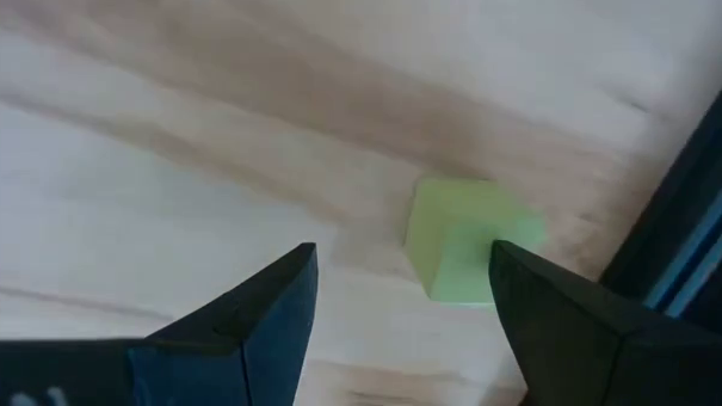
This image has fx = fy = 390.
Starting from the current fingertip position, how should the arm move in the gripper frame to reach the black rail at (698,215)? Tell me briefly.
Travel 0.108m to the right, 0.000m up and 0.030m forward.
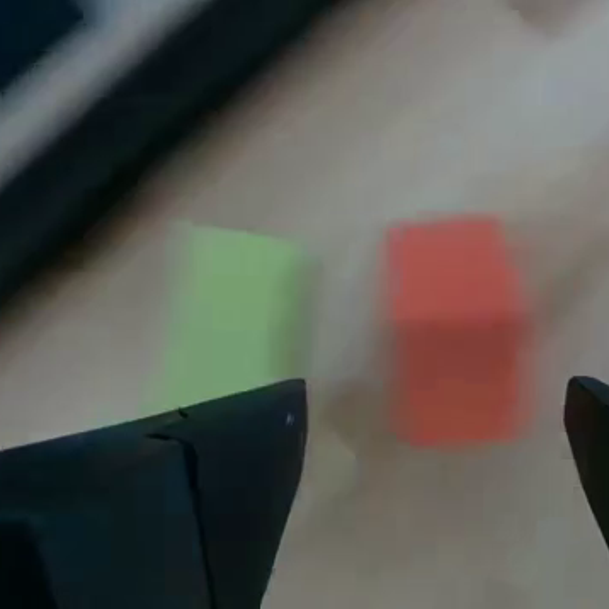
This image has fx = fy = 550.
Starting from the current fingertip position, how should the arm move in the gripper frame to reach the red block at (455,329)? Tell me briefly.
Travel 0.006m to the right, 0.006m up and 0.025m forward.
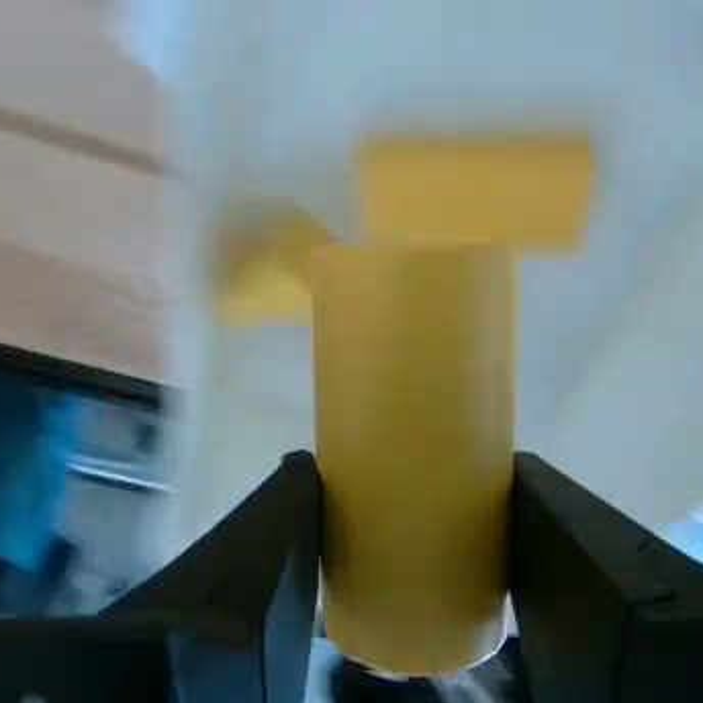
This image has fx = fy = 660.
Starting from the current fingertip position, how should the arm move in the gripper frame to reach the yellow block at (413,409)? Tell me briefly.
Travel 0.000m to the right, 0.020m up and 0.015m back.
